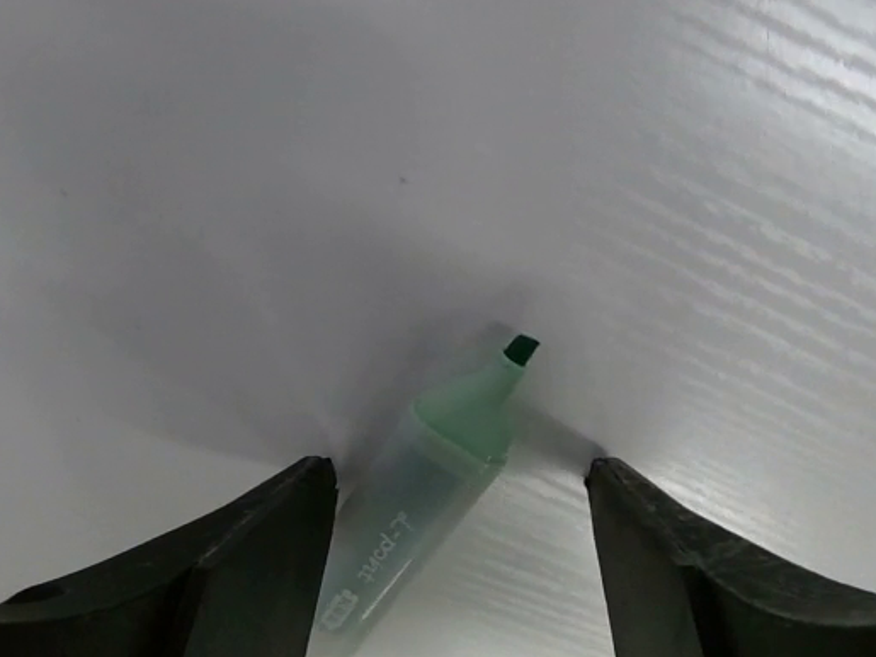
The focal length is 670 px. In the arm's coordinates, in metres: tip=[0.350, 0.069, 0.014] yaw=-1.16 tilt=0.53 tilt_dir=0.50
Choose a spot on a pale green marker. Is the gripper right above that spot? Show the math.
Pale green marker: pixel (446, 455)
Going straight down, the gripper lands at: (456, 470)
Gap right in the picture ≈ -0.001 m
Gap up in the picture ≈ 0.007 m
Picture right, in the arm's axes = (cos(yaw), sin(yaw)) = (cos(-1.16), sin(-1.16)) = (0.399, -0.917)
Picture up, in the arm's axes = (-sin(yaw), cos(yaw)) = (0.917, 0.399)
Move = gap right × picture right + gap up × picture up = -0.001 × (0.399, -0.917) + 0.007 × (0.917, 0.399) = (0.006, 0.004) m
Target = tip + move = (0.350, 0.069) + (0.006, 0.004) = (0.356, 0.073) m
Distance to move = √(0.006² + 0.004²) = 0.007 m
Lined up (within 0.02 m)? 0.007 < 0.02, so yes
